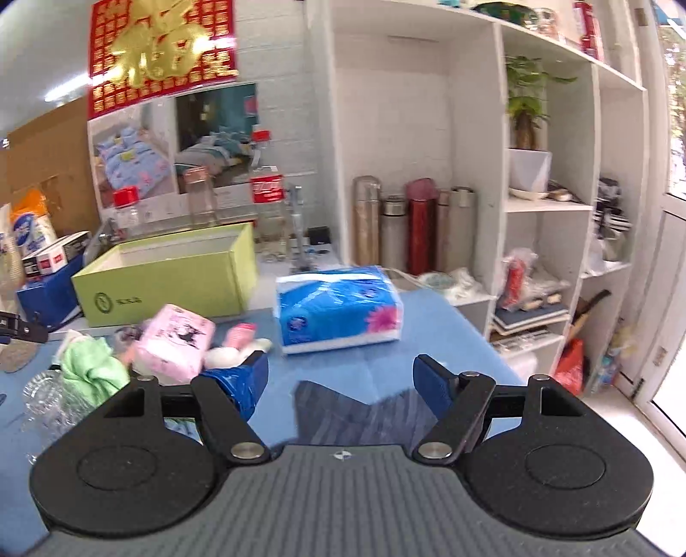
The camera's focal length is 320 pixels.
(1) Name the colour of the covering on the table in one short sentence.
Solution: The table covering is blue.
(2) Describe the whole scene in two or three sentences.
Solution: A black gripper reaches toward a cluttered table holding a green box, a blue and white pack, a pink pack, a light green cloth and several bottles. Behind it, a white shelving unit holds metal flasks, a potted plant and assorted household items. A red and gold decoration hangs on the white brick wall at the left, and a white door stands at the right.
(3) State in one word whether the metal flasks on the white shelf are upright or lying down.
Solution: Upright
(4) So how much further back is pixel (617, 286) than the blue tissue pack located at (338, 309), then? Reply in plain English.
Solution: Relative to the camera, pixel (617, 286) is deeper than the blue tissue pack located at (338, 309) by 19.0 in.
